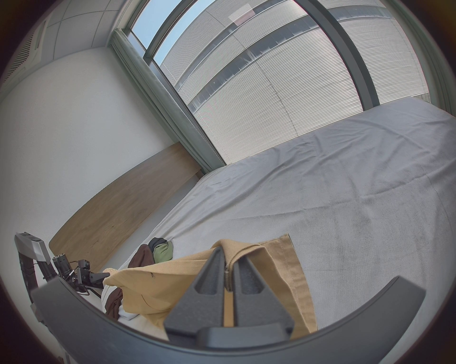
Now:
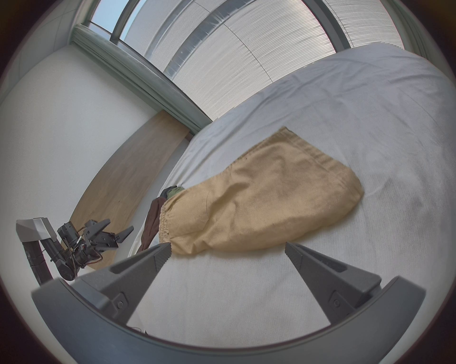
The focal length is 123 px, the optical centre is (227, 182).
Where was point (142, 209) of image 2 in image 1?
[133, 240]
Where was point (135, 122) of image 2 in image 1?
[150, 149]
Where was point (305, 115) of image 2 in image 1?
[318, 222]
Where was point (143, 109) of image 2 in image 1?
[160, 136]
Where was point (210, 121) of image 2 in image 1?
[223, 165]
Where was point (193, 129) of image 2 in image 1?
[205, 168]
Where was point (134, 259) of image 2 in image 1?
on the gripper
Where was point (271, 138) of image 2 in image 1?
[268, 247]
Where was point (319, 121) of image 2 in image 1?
[332, 246]
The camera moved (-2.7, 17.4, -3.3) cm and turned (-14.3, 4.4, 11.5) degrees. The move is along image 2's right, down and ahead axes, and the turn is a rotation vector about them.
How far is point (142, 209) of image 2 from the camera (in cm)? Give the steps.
Same point in image 1: (133, 240)
Lens distortion: too large to triangulate
Depth by eye ≈ 80.3 cm
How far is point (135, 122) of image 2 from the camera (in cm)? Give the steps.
Same point in image 1: (150, 149)
Lens distortion: too large to triangulate
Depth by eye ≈ 94.9 cm
